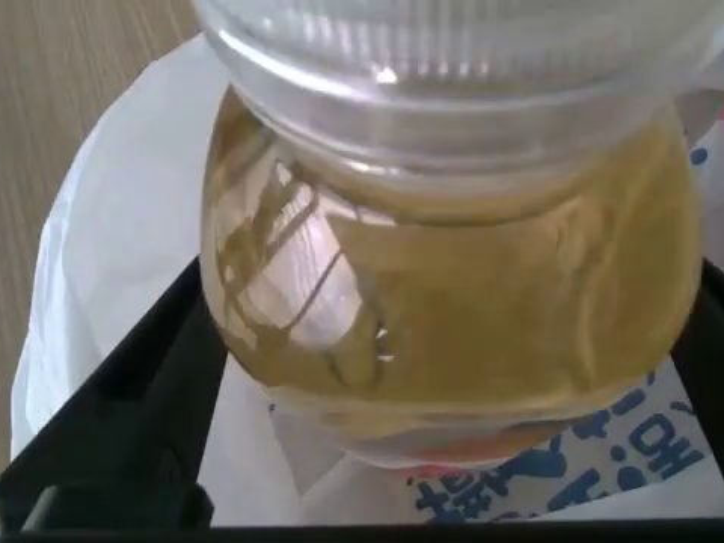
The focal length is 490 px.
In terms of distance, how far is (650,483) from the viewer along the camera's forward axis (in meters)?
0.139

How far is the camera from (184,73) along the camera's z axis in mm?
161

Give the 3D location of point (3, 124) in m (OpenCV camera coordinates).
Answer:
(-0.176, -0.073, 0.255)

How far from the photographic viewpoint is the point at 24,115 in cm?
25.7

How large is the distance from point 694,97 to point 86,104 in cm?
28.0

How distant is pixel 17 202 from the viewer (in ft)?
0.753

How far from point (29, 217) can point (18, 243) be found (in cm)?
1.3

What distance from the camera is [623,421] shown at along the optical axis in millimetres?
154

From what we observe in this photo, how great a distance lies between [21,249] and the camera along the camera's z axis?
0.216 m

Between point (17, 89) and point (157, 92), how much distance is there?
0.538 ft

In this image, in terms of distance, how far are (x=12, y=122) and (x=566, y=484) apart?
29.4 cm

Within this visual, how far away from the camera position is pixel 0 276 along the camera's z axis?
21.0 centimetres

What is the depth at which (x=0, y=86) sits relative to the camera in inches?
10.64

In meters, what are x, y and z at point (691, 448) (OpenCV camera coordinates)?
(0.102, 0.055, 0.145)

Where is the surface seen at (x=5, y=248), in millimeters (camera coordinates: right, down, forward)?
(-149, -10, 217)

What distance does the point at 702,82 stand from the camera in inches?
7.20

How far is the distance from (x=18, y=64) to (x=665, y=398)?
13.64 inches
